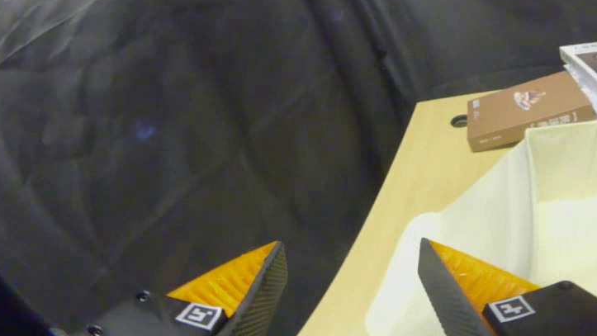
What's the z-distance of the wooden table at pixel (422,180) from the camera?
approx. 501 millimeters
Checking: how far is the brown flat carton at pixel (529,111) from my camera right now?
approx. 355 millimeters
The brown flat carton at pixel (529,111) from the wooden table at pixel (422,180), distance?
approx. 270 millimeters
the depth at the point at (349,283)?
approx. 397 millimeters
